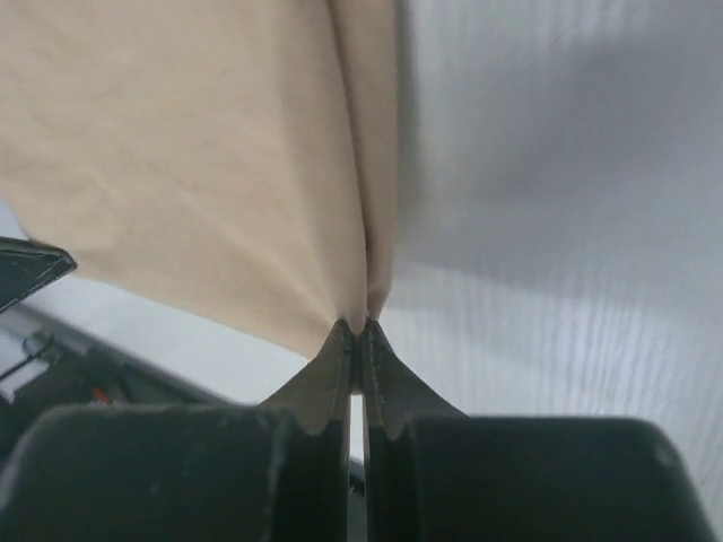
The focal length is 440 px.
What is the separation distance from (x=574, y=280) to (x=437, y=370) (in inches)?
2.99

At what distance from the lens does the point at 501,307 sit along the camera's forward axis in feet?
0.511

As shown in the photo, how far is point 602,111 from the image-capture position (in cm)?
10.8

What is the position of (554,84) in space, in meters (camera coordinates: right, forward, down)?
(0.048, 0.110, -0.049)

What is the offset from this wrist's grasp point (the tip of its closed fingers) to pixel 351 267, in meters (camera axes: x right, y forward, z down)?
(-0.002, 0.005, -0.021)

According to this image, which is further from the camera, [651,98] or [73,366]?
[73,366]

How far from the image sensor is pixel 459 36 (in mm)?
116

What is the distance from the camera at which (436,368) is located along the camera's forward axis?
7.53 inches

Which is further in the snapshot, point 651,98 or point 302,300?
point 302,300

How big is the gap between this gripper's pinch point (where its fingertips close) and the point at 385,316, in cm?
4.2

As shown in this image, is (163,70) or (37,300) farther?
(37,300)

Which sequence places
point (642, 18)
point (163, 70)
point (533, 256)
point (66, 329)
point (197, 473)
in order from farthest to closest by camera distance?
point (66, 329) > point (163, 70) > point (533, 256) > point (642, 18) > point (197, 473)

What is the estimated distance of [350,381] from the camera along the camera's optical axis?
0.303 feet

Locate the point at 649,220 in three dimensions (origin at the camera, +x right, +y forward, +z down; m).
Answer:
(0.076, 0.115, -0.015)

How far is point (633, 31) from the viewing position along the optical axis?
0.097 m

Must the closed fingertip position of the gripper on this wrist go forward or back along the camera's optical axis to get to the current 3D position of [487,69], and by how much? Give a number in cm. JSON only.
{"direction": "back", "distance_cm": 3.3}

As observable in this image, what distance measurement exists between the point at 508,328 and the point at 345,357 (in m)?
0.077

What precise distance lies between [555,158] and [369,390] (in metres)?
0.081

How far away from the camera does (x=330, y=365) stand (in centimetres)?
10.1

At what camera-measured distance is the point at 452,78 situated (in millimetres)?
122

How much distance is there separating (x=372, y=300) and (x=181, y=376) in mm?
272

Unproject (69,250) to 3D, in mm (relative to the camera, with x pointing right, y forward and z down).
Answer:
(-179, 266, -16)

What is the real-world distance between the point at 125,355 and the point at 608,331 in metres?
0.419

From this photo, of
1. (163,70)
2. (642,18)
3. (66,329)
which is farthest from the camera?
(66,329)

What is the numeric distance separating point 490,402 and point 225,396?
8.86 inches

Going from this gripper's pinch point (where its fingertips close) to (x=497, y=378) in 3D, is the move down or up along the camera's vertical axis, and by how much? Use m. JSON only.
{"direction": "down", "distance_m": 0.023}

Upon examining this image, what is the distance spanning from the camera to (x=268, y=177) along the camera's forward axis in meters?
0.164
